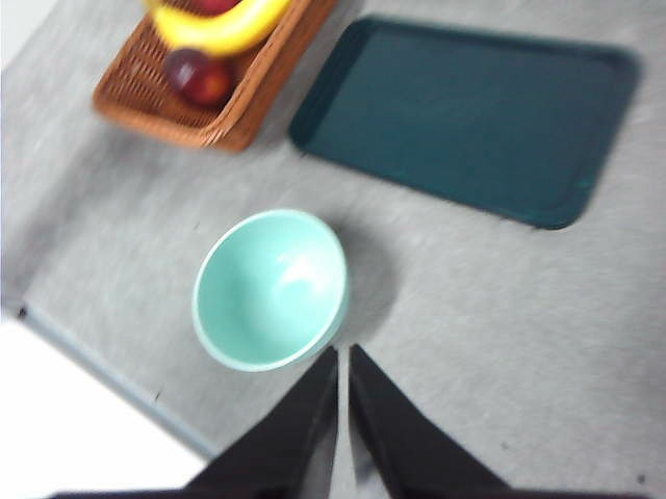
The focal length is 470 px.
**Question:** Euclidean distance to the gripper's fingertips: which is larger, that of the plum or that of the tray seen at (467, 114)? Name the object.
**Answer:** plum

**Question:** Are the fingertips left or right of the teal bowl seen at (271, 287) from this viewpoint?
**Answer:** right

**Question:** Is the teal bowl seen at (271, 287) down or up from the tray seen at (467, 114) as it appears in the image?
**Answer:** down

